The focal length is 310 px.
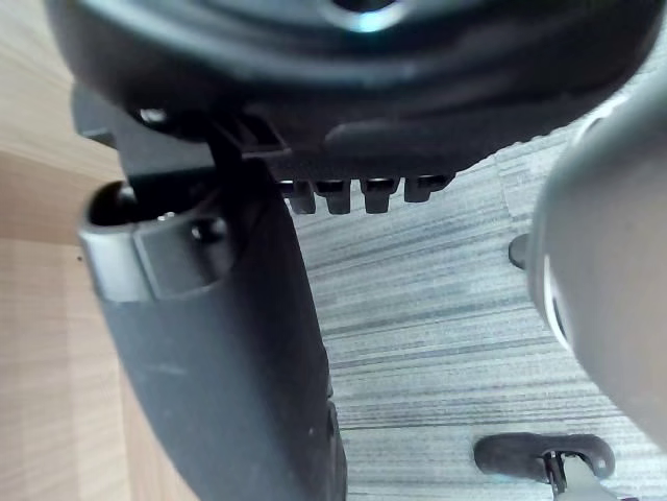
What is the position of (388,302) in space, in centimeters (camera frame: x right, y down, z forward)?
(9.2, 9.0, 60.4)

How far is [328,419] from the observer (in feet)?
0.31

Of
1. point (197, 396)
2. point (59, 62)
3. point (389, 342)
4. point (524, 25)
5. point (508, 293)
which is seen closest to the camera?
point (524, 25)

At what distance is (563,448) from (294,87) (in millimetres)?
631

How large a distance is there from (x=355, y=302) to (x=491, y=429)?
0.31 meters

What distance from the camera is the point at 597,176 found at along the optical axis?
156 millimetres

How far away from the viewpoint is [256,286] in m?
0.06

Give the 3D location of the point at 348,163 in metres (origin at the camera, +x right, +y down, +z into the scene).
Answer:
(0.002, -0.021, 0.071)

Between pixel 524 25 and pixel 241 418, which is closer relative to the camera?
pixel 524 25

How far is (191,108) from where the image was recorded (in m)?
0.05

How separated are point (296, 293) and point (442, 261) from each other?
530 millimetres

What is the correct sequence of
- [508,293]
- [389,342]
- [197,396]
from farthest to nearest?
[389,342] → [508,293] → [197,396]

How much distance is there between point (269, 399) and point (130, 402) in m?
0.86

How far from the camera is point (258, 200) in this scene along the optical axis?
6.4 centimetres

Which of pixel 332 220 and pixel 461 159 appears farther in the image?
pixel 332 220

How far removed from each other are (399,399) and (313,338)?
1.867ft

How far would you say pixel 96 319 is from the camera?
744mm

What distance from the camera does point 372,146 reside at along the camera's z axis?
0.200 ft

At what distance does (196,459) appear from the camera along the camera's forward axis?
70 millimetres

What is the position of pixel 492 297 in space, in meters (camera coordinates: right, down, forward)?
(0.257, 0.072, 0.531)

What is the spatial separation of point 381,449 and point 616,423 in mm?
372

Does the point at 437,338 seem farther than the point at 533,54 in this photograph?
Yes

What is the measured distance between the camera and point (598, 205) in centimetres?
15.5
